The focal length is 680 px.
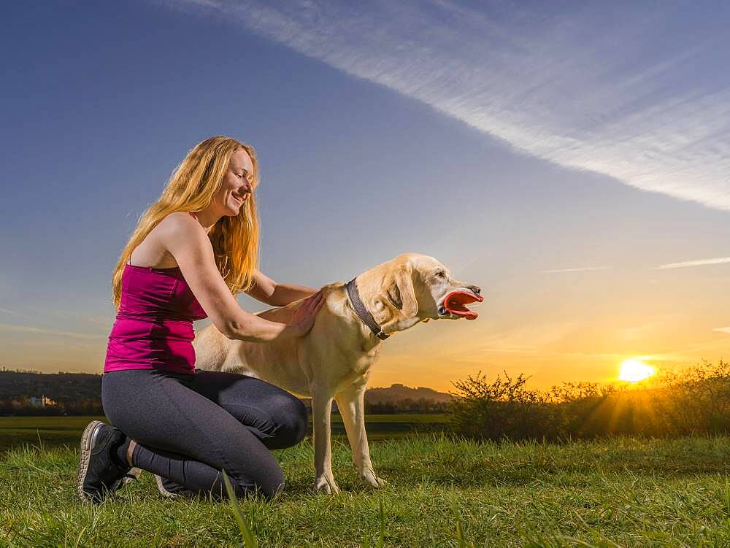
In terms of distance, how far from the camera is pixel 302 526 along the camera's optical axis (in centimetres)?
283

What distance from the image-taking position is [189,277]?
3564 millimetres

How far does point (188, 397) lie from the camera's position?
143 inches

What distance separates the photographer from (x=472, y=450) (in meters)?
6.49

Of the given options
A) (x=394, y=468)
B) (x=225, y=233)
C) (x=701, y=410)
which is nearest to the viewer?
(x=225, y=233)

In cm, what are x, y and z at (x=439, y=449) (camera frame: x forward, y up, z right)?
(652, -167, 71)

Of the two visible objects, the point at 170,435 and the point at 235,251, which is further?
the point at 235,251

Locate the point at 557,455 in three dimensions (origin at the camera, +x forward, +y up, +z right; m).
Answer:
(6.10, -1.63, 1.72)

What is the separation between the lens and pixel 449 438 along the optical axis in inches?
281

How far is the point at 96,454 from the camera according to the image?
3994 millimetres

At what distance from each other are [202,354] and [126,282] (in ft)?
3.26

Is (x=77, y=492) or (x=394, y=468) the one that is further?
(x=394, y=468)

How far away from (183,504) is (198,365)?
3.99ft

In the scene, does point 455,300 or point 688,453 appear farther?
point 688,453

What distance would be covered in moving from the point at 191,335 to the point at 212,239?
0.69 meters

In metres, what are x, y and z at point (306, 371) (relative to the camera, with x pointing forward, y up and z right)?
(4.21, -0.60, -0.36)

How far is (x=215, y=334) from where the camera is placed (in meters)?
4.68

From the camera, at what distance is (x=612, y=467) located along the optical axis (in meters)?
5.56

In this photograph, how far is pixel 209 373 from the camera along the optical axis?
163 inches

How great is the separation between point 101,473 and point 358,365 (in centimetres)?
164

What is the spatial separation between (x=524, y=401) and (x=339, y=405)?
3.92 metres

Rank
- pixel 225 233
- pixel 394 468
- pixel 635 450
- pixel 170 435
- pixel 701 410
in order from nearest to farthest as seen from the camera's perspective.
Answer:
1. pixel 170 435
2. pixel 225 233
3. pixel 394 468
4. pixel 635 450
5. pixel 701 410

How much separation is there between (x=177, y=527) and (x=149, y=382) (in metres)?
1.06
